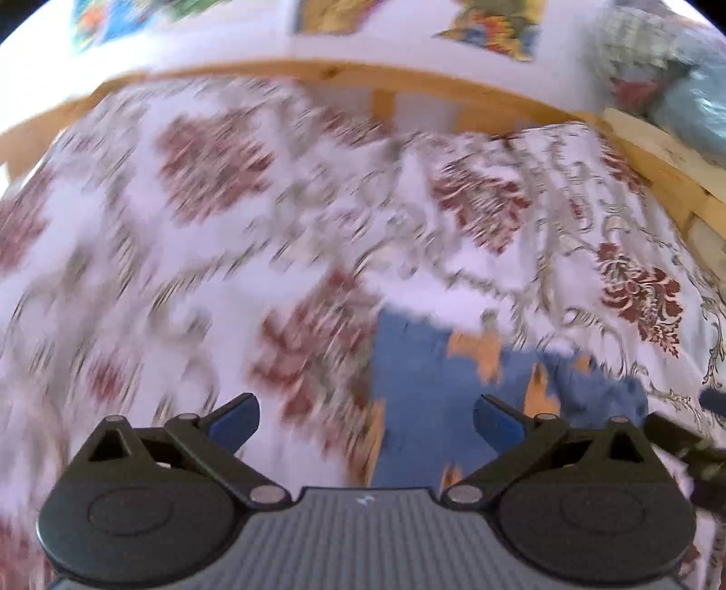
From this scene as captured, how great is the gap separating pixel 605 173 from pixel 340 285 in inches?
20.22

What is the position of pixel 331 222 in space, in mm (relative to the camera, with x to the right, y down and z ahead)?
(-40, -104, 368)

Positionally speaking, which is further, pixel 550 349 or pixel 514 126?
pixel 514 126

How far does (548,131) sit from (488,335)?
1.740 ft

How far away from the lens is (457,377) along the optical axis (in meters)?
0.217

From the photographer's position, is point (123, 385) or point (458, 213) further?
point (458, 213)

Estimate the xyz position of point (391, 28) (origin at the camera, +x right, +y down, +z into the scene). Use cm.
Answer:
(5.0, -58.9, 50.6)

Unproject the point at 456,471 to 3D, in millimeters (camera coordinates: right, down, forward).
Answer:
(52, 91, 177)

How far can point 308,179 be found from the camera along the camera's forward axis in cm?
42.8

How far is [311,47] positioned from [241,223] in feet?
1.554

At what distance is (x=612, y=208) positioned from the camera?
16.55 inches

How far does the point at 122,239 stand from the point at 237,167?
0.181m

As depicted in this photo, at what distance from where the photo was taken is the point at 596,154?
467mm

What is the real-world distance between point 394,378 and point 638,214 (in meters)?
0.527

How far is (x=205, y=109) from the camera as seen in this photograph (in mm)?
366

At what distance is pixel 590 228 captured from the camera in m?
0.424

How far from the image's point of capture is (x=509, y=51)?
0.539 m

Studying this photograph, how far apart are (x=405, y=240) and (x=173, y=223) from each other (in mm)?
260

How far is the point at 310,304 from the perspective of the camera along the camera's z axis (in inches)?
11.69

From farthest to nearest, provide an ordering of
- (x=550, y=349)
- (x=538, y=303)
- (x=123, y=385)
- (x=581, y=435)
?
(x=538, y=303)
(x=550, y=349)
(x=123, y=385)
(x=581, y=435)

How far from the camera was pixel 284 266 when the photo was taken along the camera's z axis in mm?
331

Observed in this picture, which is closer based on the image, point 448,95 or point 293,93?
point 293,93

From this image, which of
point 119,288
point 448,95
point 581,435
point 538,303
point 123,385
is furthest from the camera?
point 448,95
